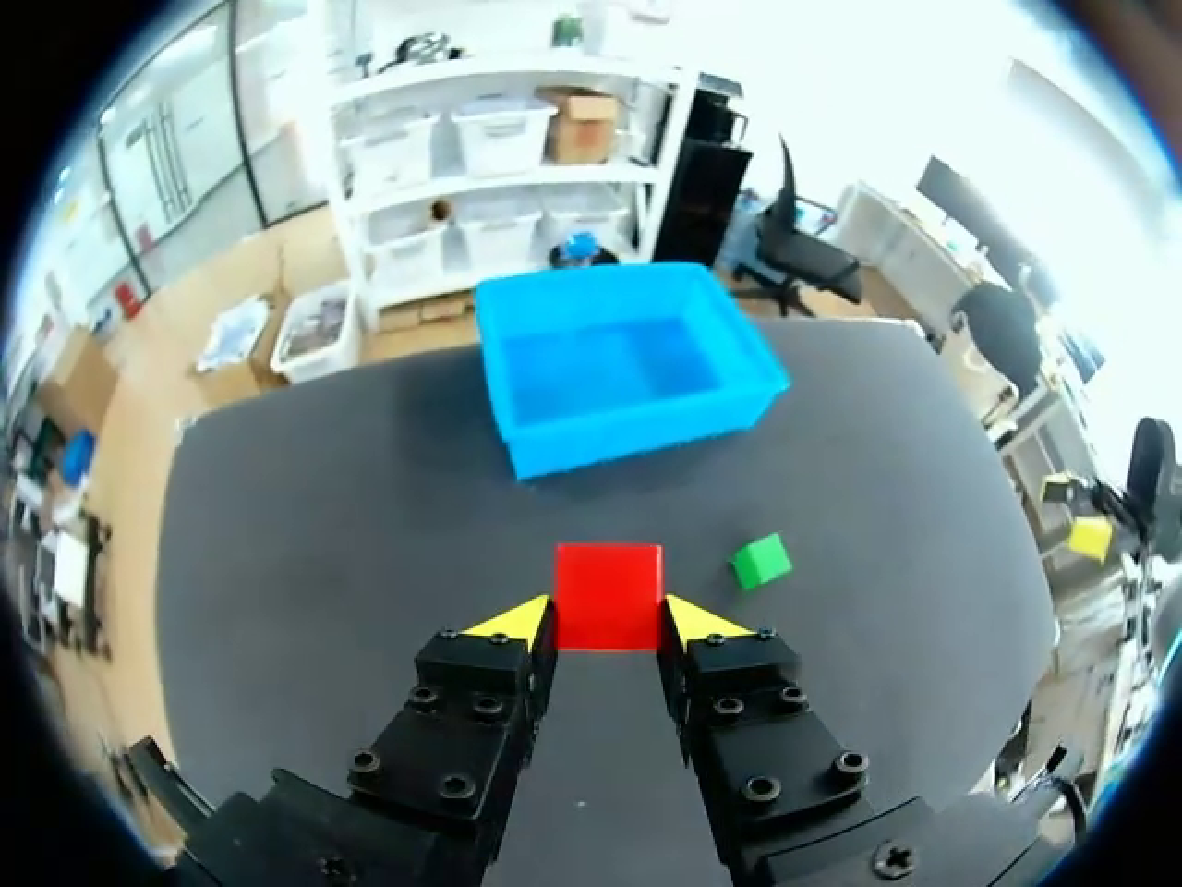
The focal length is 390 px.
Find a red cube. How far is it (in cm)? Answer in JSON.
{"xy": [608, 595], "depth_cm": 11.0}
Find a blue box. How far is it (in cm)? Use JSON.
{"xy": [628, 425], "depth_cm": 27.6}
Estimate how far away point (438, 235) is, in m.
1.089
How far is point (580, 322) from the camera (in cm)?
37.5
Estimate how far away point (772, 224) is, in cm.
122.6
